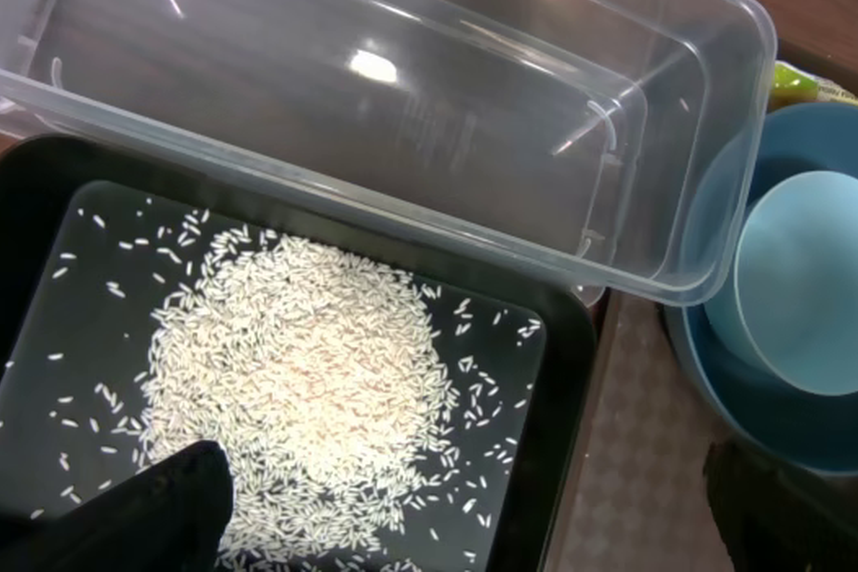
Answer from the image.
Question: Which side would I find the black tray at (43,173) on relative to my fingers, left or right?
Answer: That's left.

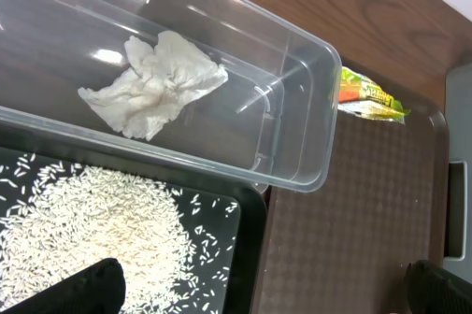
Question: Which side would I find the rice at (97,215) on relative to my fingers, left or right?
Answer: That's left.

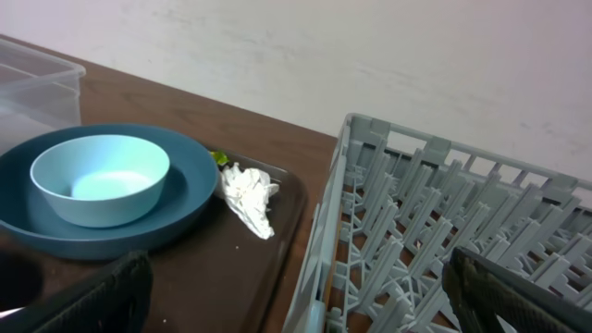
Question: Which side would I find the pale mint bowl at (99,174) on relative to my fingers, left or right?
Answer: That's left.

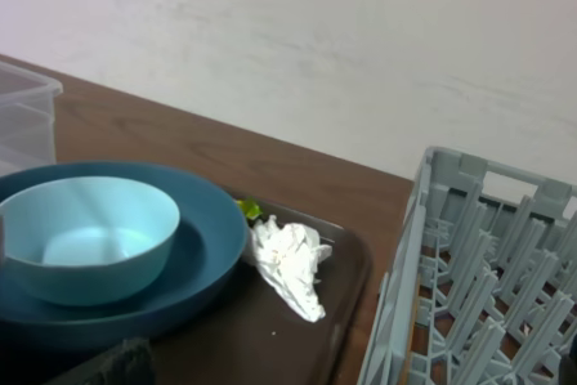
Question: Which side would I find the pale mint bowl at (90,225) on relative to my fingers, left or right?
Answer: That's left.

